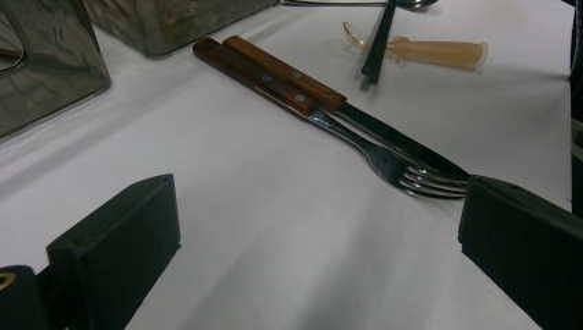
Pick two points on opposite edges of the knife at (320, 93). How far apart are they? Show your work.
True size ≈ 17.8 cm
Opposite edges: (229, 38), (460, 179)
Size in the image = sqrt((460 - 229)^2 + (179 - 38)^2) = 271 px
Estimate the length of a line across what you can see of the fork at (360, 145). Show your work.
True size ≈ 18.9 cm
Opposite edges: (194, 51), (454, 199)
Size in the image = sqrt((454 - 194)^2 + (199 - 51)^2) = 299 px
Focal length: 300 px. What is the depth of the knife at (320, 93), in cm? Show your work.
Depth = focal length * true size / size in the image = 300 * 17.8 / 271 = 19.7 cm
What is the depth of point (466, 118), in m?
0.21
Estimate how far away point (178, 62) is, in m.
0.21
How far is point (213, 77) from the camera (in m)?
0.20
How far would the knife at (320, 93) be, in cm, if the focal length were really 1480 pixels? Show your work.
Depth = focal length * true size / size in the image = 1480 * 17.8 / 271 = 97.2 cm
